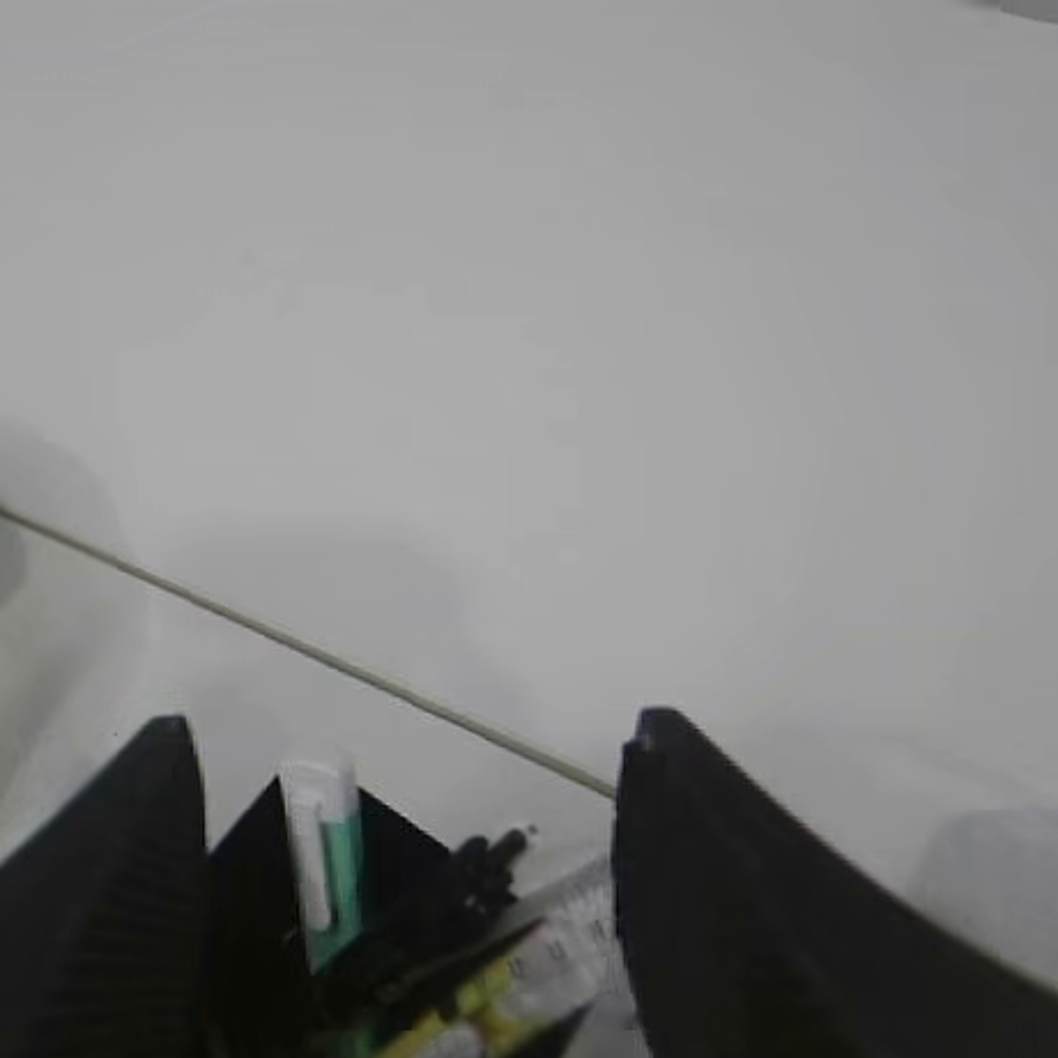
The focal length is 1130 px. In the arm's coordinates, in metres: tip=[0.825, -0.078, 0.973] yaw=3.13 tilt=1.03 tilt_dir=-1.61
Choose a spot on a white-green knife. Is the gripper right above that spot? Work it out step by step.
White-green knife: at (323, 849)
Spot straight below the gripper: (372, 994)
Offset right in the picture: about -0.010 m
Offset up in the picture: about 0.025 m
Picture right, in the arm's axes = (cos(yaw), sin(yaw)) = (cos(3.13), sin(3.13)) = (-1.000, 0.012)
Picture up, in the arm's axes = (-sin(yaw), cos(yaw)) = (-0.012, -1.000)
Move = offset right * picture right + offset up * picture up = -0.010 * (-1.000, 0.012) + 0.025 * (-0.012, -1.000) = (0.010, -0.025) m
Target = tip + move = (0.825, -0.078) + (0.010, -0.025) = (0.835, -0.103) m
Distance to move = sqrt(0.010^2 + (-0.025)^2) = 0.027 m
Lined up (within 0.02 m)? 0.027 >= 0.02, so no
